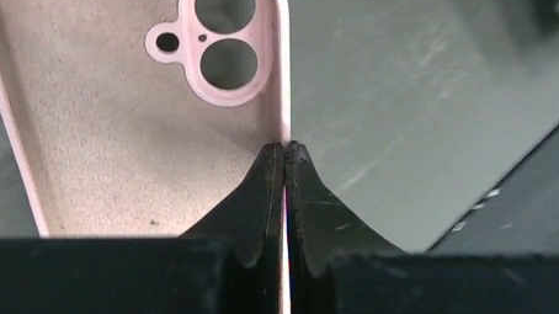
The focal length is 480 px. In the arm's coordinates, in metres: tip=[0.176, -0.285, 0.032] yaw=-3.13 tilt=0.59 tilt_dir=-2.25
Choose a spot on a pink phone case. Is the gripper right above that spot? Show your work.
Pink phone case: at (102, 105)
Going straight down, the gripper lands at: (263, 126)
Offset right in the image ~ -0.050 m
Offset up in the image ~ 0.020 m
Image right, in the arm's axes = (cos(yaw), sin(yaw)) = (cos(-3.13), sin(-3.13)) = (-1.000, -0.012)
Image up, in the arm's axes = (-sin(yaw), cos(yaw)) = (0.012, -1.000)
Move = offset right * image right + offset up * image up = -0.050 * (-1.000, -0.012) + 0.020 * (0.012, -1.000) = (0.050, -0.019) m
Target = tip + move = (0.176, -0.285) + (0.050, -0.019) = (0.226, -0.304) m
Length of the move = sqrt(0.050**2 + (-0.019)**2) = 0.053 m
Lined up (within 0.02 m)? 0.053 >= 0.02, so no
